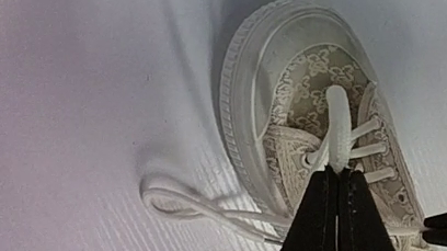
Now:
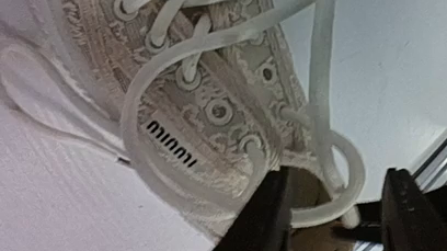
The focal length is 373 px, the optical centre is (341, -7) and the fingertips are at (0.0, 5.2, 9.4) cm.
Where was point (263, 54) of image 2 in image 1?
[398, 185]
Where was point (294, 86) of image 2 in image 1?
[417, 204]
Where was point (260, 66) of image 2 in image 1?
[396, 193]
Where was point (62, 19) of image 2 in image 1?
[265, 166]
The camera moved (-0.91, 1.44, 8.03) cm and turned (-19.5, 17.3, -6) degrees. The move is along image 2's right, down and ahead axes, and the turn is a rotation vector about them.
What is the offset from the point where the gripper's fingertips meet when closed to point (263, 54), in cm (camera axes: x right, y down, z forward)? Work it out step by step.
In image 1: (398, 185)
Lens distortion: too large to triangulate
Depth by eye ≈ 13.9 cm
Right of the camera = (x − centre x) × depth / focal length = (263 − 341) × 13.9 / 373 = -2.9 cm
Down from the camera = (y − centre y) × depth / focal length = (54 − (-7)) × 13.9 / 373 = 2.3 cm
From the fingertips = (right, down, depth) − fingertips = (-2.9, 2.3, 13.9) − (0.0, 5.2, 9.4) = (-2.9, -2.9, 4.5) cm
Between the fingers? no
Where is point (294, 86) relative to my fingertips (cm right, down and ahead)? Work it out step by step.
In image 1: (417, 204)
Lens distortion: too large to triangulate
Depth by eye ≈ 14.9 cm
Right of the camera = (x − centre x) × depth / focal length = (294 − 341) × 14.9 / 373 = -1.9 cm
Down from the camera = (y − centre y) × depth / focal length = (86 − (-7)) × 14.9 / 373 = 3.7 cm
From the fingertips = (right, down, depth) − fingertips = (-1.9, 3.7, 14.9) − (0.0, 5.2, 9.4) = (-1.9, -1.5, 5.5) cm
Between the fingers? no
